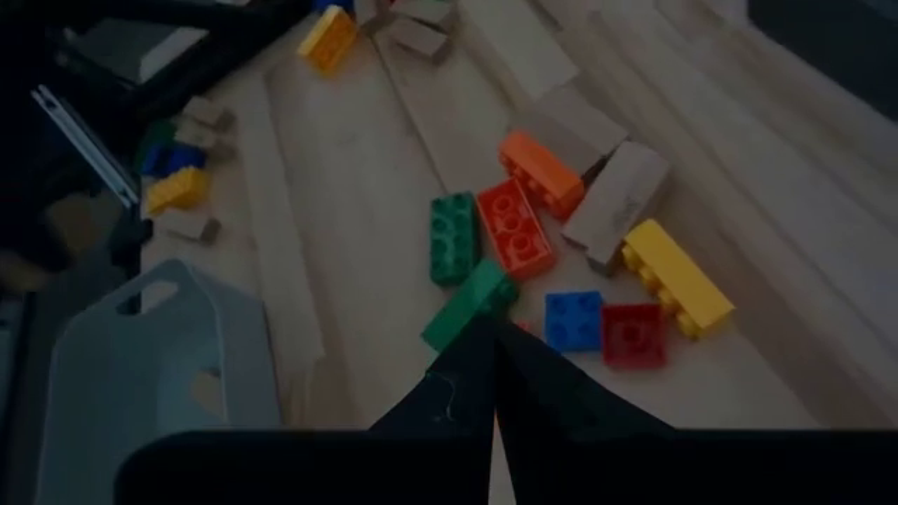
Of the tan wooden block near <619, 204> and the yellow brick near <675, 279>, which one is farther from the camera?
the tan wooden block
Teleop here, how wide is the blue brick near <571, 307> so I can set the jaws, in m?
approximately 0.031 meters
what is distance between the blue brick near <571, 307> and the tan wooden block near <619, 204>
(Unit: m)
approximately 0.071 meters
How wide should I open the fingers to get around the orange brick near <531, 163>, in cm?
approximately 2.6 centimeters
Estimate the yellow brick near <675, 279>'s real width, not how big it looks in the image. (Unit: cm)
approximately 2.7 centimeters
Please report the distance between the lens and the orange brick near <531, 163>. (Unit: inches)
approximately 11.9 inches
